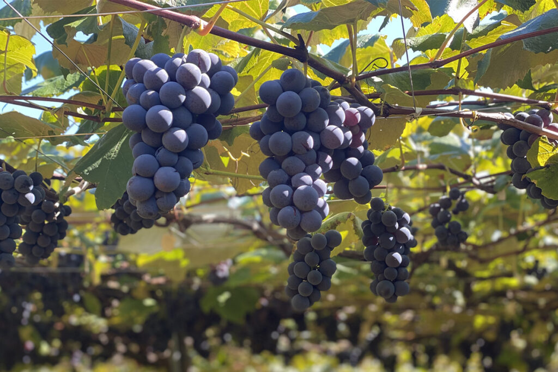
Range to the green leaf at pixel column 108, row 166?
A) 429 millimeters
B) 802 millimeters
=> B)
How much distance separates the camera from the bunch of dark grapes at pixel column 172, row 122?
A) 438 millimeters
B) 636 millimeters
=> B)
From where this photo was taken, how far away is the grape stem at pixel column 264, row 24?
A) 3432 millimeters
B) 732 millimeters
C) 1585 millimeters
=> B)
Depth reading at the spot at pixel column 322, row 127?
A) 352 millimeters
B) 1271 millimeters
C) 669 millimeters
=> C)
